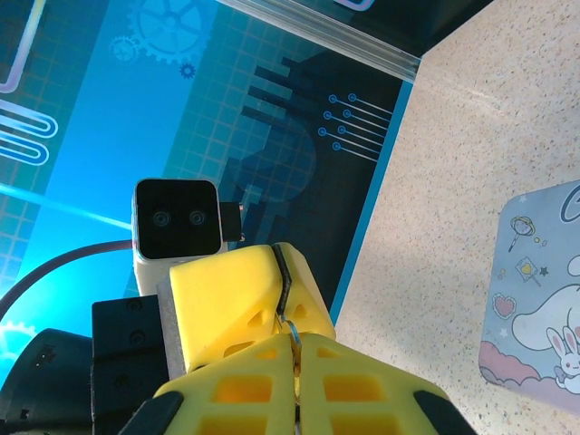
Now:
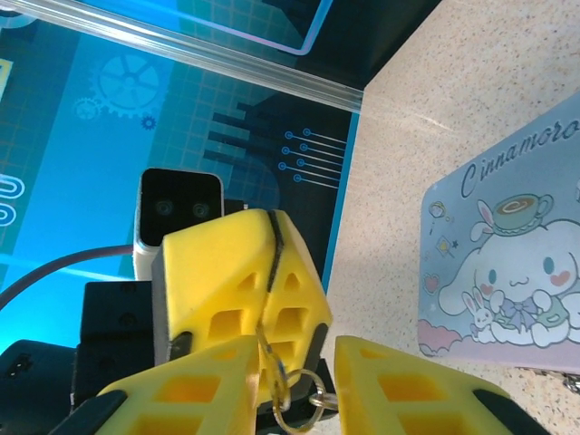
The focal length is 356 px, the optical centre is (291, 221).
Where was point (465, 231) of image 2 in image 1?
[561, 260]
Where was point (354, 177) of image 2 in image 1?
[399, 153]
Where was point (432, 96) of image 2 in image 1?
[511, 80]
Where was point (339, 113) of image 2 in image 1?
[389, 80]
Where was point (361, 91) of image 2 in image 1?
[417, 59]
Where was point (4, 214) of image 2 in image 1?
[37, 153]
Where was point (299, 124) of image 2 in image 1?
[345, 88]
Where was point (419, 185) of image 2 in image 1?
[479, 178]
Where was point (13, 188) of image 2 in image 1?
[46, 127]
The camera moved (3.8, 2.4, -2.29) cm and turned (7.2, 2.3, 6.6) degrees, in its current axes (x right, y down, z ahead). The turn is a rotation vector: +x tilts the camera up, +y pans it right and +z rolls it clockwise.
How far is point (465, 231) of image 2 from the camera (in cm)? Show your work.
In image 1: (561, 260)
Lens distortion: small
Corrected for the turn = (561, 260) rotated by (-7.2, -2.3, -6.6) degrees = (548, 274)
Parallax in x = 548 - 465 = 83 px
Pixels from centre = 548 - 291 = 257 px
Depth = (focal length * move right - pixels from centre * move ahead) / parallax = (356 * 3.8 - 257 * (-2.29)) / 83 = (1352.8 - (-588.53)) / 83 = 1941.33 / 83 = 23.4 cm
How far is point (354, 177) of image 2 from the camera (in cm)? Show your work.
In image 1: (399, 153)
Lens distortion: small
Corrected for the turn = (399, 153) rotated by (-7.2, -2.3, -6.6) degrees = (376, 188)
Parallax in x = 376 - 354 = 22 px
Pixels from centre = 376 - 291 = 85 px
Depth = (focal length * move right - pixels from centre * move ahead) / parallax = (356 * 3.8 - 85 * (-2.29)) / 22 = (1352.8 - (-194.65)) / 22 = 1547.45 / 22 = 70.3 cm
